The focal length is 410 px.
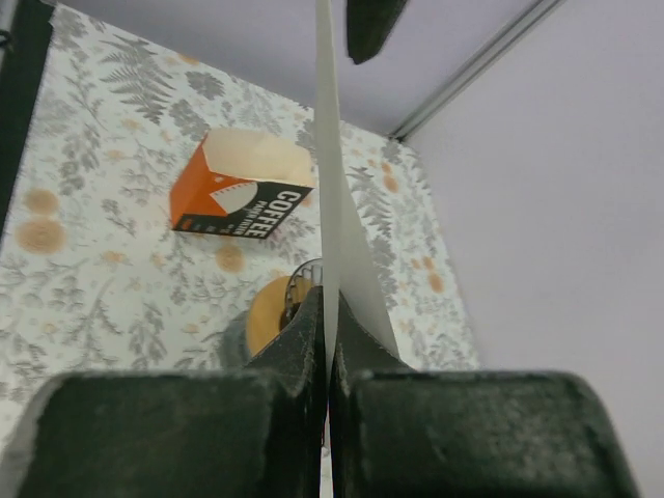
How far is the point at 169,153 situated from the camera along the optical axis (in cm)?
54.1

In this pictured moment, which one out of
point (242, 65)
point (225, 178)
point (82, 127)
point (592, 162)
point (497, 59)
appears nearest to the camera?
point (225, 178)

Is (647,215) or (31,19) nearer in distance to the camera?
(31,19)

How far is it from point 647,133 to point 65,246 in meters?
0.762

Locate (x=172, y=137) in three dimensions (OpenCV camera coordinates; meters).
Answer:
(-0.217, -0.155, 0.556)

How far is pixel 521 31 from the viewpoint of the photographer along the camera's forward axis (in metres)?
0.742

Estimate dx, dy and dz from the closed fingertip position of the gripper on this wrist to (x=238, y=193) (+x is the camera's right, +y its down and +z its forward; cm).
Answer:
(-10.1, -8.1, 30.6)

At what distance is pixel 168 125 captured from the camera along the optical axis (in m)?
0.560

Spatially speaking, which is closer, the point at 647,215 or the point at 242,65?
the point at 647,215

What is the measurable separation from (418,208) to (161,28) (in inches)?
22.14

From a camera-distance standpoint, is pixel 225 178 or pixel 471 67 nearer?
pixel 225 178

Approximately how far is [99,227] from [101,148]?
10.8 cm

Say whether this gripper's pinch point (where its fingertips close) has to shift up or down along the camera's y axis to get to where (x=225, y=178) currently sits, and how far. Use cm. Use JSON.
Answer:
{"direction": "up", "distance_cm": 9.2}

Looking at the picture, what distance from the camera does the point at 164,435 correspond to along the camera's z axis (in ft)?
0.103

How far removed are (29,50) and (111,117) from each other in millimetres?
117

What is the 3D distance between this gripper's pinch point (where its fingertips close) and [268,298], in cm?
25.9

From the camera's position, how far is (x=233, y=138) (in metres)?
0.446

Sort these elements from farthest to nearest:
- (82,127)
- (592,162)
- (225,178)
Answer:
(592,162), (82,127), (225,178)

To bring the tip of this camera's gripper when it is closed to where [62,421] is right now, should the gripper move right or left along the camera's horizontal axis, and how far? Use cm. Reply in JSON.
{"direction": "left", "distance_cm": 1.9}

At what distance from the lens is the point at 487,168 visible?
784mm

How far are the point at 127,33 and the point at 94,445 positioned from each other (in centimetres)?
70.9

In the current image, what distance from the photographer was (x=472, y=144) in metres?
0.818

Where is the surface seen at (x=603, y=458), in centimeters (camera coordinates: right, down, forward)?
(2.1, 1.6, 3.0)

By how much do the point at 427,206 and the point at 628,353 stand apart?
17.19 inches

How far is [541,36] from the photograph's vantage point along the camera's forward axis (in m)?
0.722

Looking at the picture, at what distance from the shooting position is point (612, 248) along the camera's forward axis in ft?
1.942

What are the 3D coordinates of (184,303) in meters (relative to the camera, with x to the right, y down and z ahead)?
(-0.167, 0.060, 0.463)
